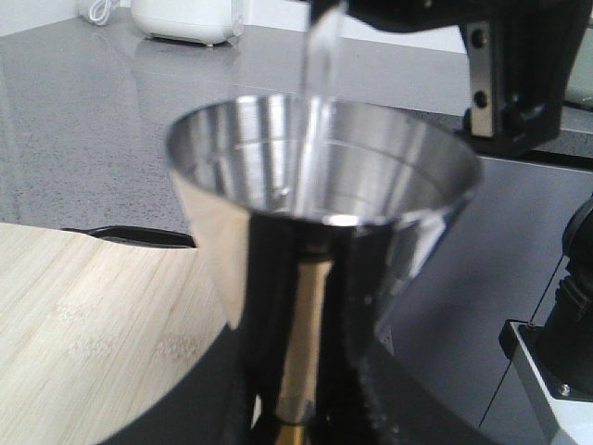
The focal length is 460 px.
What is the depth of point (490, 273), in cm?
78.6
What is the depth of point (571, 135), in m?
0.69
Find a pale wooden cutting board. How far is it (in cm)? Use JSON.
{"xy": [106, 322], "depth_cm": 23.6}
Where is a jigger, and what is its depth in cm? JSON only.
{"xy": [309, 275], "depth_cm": 6.7}
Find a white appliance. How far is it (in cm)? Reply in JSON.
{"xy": [208, 22], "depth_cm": 88.1}
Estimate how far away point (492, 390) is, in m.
0.91
